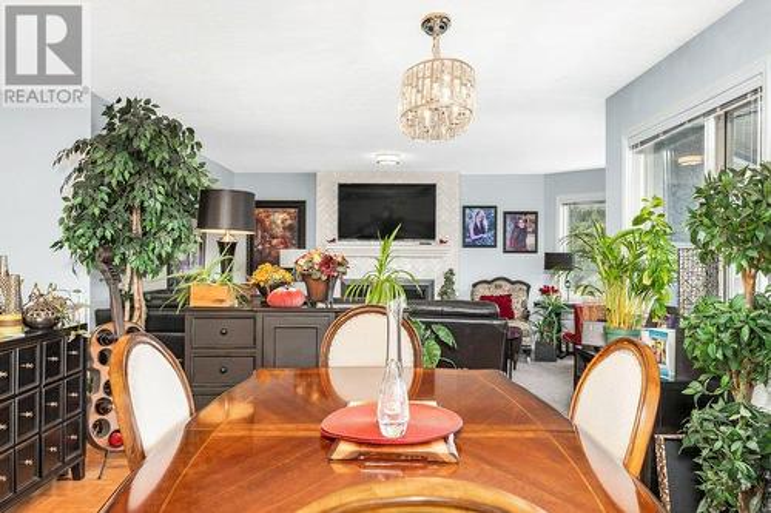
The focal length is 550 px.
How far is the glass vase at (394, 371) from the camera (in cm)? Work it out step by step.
Edges: (392, 299), (392, 439)
Real size ≈ 31.2 cm
Apparent size = 439 - 299 = 140 px
Depth = focal length × real size / apparent size = 550 × 31.2 / 140 = 122.6 cm
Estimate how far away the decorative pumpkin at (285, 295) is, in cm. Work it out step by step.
Edges: (266, 297), (305, 297)
Real size ≈ 23.9 cm
Apparent size = 305 - 266 = 39 px
Depth = focal length × real size / apparent size = 550 × 23.9 / 39 = 337.1 cm
